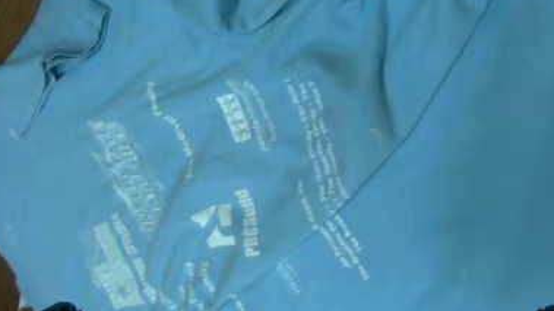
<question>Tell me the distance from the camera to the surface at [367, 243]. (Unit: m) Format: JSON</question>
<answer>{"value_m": 0.348}</answer>
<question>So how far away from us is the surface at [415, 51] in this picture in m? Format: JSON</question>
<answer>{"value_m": 0.302}</answer>
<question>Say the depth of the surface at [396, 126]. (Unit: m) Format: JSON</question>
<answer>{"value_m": 0.319}</answer>
